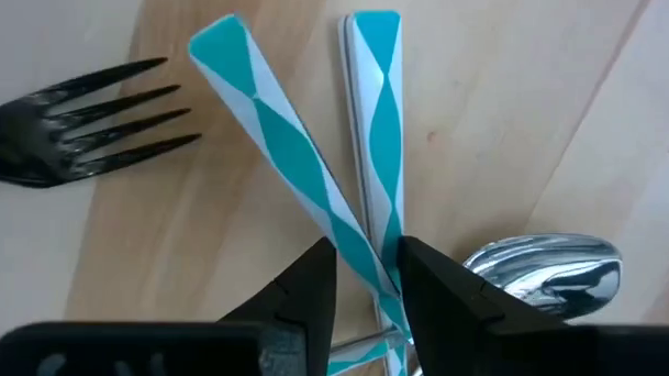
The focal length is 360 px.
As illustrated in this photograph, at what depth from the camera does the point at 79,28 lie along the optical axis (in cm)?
7.9

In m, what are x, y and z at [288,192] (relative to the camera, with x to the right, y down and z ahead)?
(-0.013, 0.001, 0.098)

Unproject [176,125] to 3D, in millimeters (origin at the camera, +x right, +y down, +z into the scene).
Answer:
(-40, -16, 89)

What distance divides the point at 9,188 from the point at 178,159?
4.1 centimetres

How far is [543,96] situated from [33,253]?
0.485 feet

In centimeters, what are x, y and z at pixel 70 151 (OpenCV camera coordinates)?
(-6.3, -0.9, 8.5)

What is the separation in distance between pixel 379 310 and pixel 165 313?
0.216ft

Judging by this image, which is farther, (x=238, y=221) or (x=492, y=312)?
(x=238, y=221)

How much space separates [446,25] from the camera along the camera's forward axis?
0.093 metres

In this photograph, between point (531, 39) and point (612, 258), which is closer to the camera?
point (531, 39)

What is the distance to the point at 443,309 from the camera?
0.238 ft

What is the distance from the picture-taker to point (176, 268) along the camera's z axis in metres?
0.101

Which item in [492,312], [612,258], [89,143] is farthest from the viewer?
[612,258]

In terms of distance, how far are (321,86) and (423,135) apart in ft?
0.103

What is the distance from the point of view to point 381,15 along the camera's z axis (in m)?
0.079

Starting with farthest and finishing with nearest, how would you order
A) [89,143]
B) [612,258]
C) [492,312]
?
1. [612,258]
2. [89,143]
3. [492,312]

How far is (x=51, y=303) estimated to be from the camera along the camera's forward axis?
0.323 ft

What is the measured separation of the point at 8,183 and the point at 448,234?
117mm

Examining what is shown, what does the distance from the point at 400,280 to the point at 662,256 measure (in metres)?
0.111

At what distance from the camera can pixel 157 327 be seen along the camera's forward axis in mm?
36

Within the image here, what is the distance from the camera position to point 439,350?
0.074m

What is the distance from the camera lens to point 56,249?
0.094 meters

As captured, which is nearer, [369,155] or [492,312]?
[492,312]
